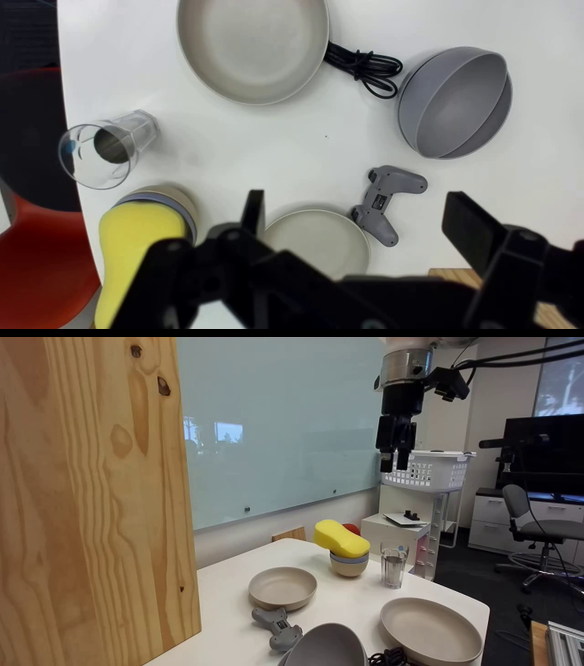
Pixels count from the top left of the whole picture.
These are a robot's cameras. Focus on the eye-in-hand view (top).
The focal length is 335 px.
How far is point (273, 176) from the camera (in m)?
0.62
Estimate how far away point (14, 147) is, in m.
0.86
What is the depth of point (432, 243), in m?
0.67
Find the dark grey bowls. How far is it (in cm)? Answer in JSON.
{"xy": [456, 102], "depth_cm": 55.4}
